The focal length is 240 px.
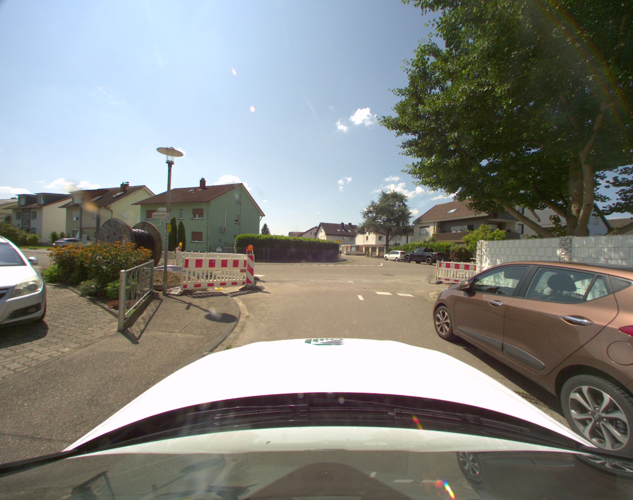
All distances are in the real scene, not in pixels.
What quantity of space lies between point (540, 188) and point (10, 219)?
7004 cm

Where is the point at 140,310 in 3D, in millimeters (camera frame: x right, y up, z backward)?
(-3788, -1289, -4977)

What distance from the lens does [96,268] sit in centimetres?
693

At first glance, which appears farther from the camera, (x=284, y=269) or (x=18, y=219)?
(x=18, y=219)

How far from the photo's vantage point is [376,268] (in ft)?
57.5

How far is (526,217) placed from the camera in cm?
661

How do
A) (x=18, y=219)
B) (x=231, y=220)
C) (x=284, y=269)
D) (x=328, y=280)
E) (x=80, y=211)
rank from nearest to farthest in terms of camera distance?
(x=328, y=280) < (x=284, y=269) < (x=231, y=220) < (x=80, y=211) < (x=18, y=219)

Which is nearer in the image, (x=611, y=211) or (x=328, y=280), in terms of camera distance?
(x=611, y=211)

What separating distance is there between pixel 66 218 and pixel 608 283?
6206 cm

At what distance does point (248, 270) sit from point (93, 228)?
1565 inches

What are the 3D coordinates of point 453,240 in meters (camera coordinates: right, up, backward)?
(21.06, 1.29, -37.64)

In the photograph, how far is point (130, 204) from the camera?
36443 millimetres

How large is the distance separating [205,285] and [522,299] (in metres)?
7.67

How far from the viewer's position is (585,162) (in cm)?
509

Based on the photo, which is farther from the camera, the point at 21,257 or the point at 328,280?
the point at 328,280

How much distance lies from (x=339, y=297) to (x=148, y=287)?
5.69m

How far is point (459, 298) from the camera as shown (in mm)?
3743

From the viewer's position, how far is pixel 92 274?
6.80 metres

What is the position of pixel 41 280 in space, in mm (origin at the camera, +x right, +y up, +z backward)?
(-4572, -521, -3882)

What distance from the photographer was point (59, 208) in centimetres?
4084

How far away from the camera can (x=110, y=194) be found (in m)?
36.9

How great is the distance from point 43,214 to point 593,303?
61.0 metres

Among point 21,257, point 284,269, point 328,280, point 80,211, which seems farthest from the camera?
point 80,211
